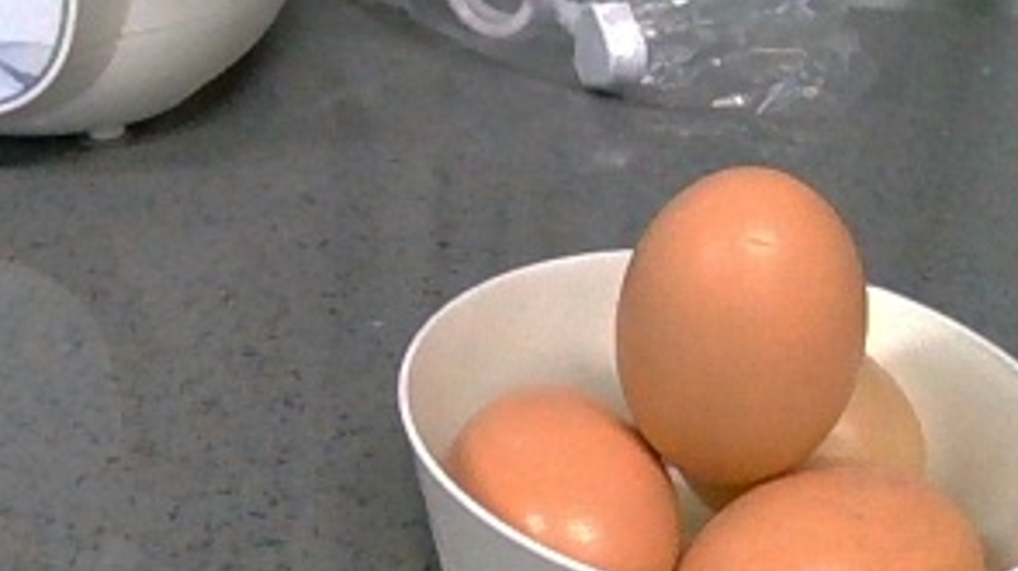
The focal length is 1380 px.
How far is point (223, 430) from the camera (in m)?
0.318
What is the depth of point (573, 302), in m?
0.290
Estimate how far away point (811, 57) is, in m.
0.506
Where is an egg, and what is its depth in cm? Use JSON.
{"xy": [548, 458], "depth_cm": 24.0}
